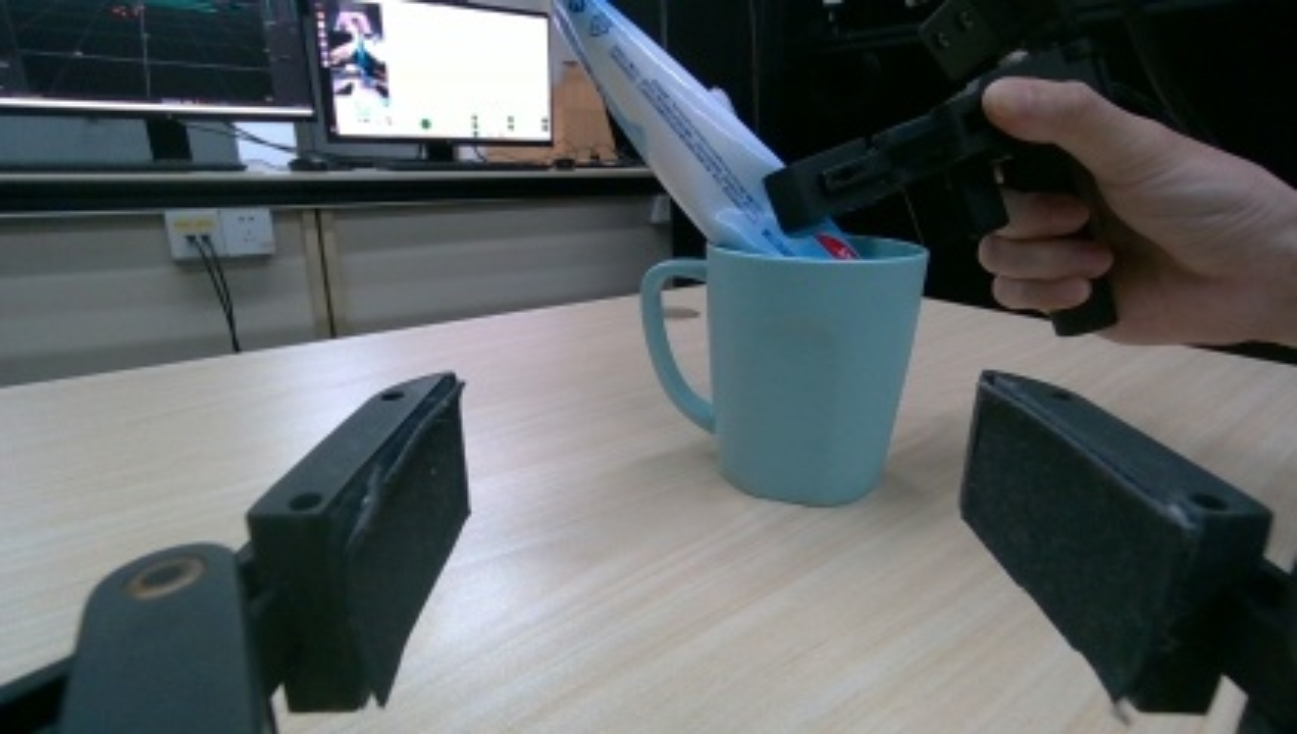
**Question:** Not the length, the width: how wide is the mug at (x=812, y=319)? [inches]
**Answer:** approximately 4.3in

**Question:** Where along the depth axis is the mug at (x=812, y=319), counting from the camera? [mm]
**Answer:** approximately 242mm

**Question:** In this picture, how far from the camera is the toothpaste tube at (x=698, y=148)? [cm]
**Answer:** approximately 26.7cm

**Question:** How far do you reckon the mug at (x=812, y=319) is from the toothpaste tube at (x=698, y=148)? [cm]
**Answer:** approximately 8.5cm

